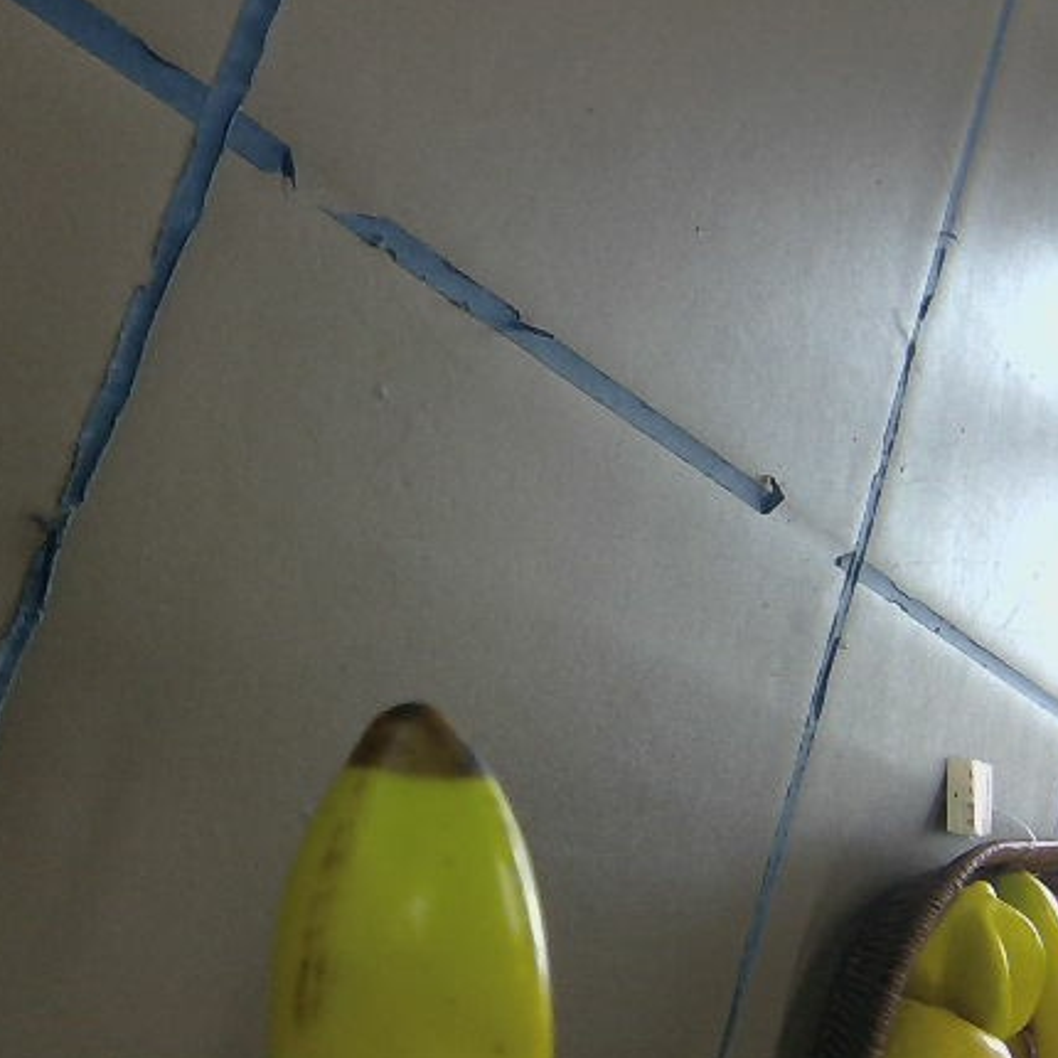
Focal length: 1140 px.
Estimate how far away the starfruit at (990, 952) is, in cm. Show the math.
Actual span ≈ 5.7 cm
Opposite edges: (960, 1013), (1013, 908)
Apparent span = √((1013 − 960)² + (1013 − 908)²) = 118 px
Depth = focal length × actual span ÷ apparent span = 1140 × 5.7 ÷ 118 = 55.1 cm
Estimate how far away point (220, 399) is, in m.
0.297
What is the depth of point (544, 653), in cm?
39.7
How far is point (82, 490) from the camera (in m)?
0.274
